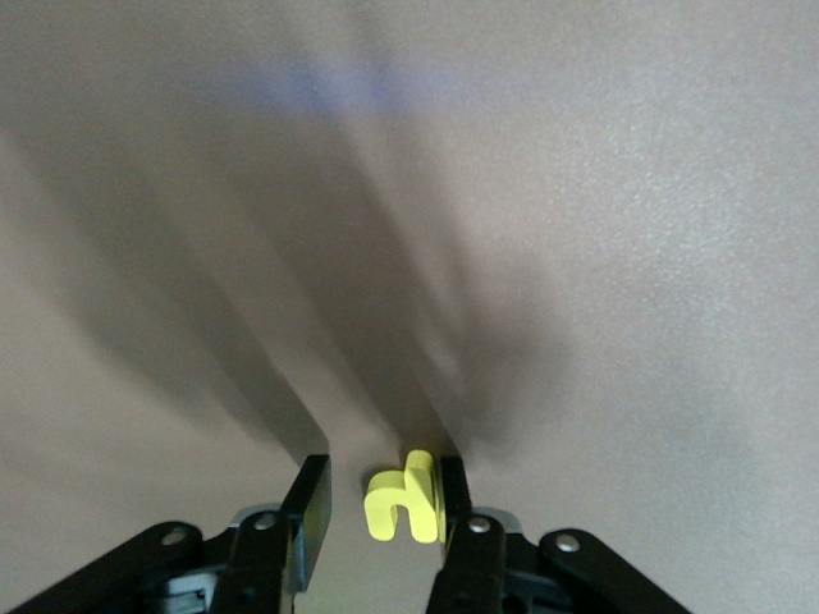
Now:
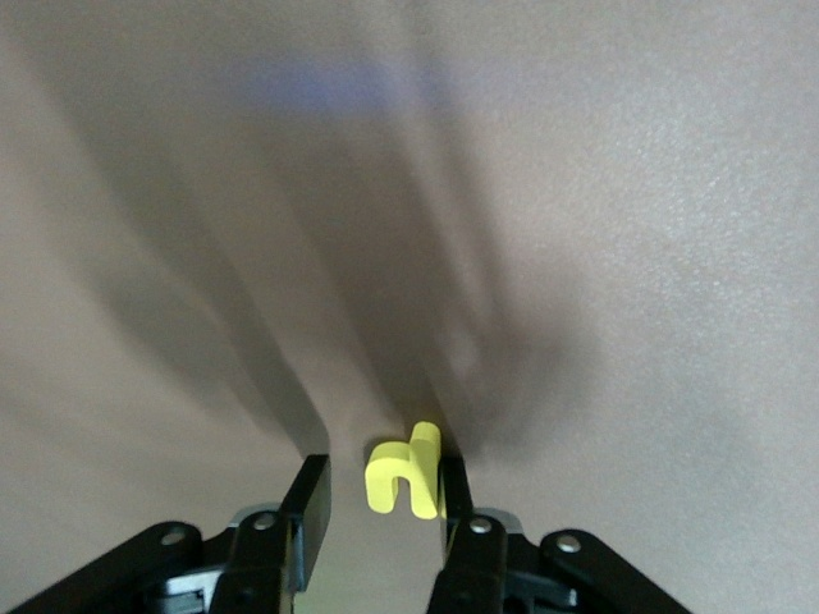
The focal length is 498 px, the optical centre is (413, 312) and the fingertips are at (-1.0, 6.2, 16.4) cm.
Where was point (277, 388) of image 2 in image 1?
[268, 402]
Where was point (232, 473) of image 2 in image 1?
[231, 489]
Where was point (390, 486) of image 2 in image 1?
[390, 515]
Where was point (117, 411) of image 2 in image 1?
[105, 440]
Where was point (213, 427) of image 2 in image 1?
[206, 445]
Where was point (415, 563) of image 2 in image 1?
[416, 574]
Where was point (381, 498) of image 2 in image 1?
[381, 526]
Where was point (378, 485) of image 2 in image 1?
[377, 514]
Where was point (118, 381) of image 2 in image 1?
[104, 411]
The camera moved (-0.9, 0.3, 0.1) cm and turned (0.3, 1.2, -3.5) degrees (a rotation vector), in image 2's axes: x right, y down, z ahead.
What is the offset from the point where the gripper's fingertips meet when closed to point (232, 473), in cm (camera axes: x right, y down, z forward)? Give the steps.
Match in image 1: (231, 489)
Lens distortion: small
Corrected for the turn = (231, 489) rotated by (-0.3, -1.2, 3.5) degrees = (208, 482)
Shift in x = 208 - 232 = -24 px
Pixels from centre = 208 - 413 = -205 px
Depth = (focal length * move right - pixels from centre * move ahead) / shift = (498 * (-0.9) - (-205) * 0.1) / (-24) = (-448.2 - (-20.5)) / (-24) = -427.7 / (-24) = 17.8 cm
Right of the camera = (x - centre x) * depth / focal length = (232 - 413) * 17.8 / 498 = -6.5 cm
Down from the camera = (y - centre y) * depth / focal length = (473 - 312) * 17.8 / 498 = 5.8 cm
From the fingertips = (right, down, depth) - fingertips = (-6.5, 5.8, 17.8) - (-1.0, 6.2, 16.4) = (-5.5, -0.4, 1.4) cm
Between the fingers? no
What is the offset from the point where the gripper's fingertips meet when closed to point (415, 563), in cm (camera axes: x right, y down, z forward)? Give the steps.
Match in image 1: (416, 574)
Lens distortion: small
Corrected for the turn = (416, 574) rotated by (-0.3, -1.2, 3.5) degrees = (389, 577)
Shift in x = 389 - 415 = -26 px
Pixels from centre = 389 - 413 = -24 px
Depth = (focal length * move right - pixels from centre * move ahead) / shift = (498 * (-0.9) - (-24) * 0.1) / (-26) = (-448.2 - (-2.4)) / (-26) = -445.8 / (-26) = 17.1 cm
Right of the camera = (x - centre x) * depth / focal length = (415 - 413) * 17.1 / 498 = 0.1 cm
Down from the camera = (y - centre y) * depth / focal length = (563 - 312) * 17.1 / 498 = 8.6 cm
From the fingertips = (right, down, depth) - fingertips = (0.1, 8.6, 17.1) - (-1.0, 6.2, 16.4) = (1.1, 2.4, 0.7) cm
Between the fingers? no
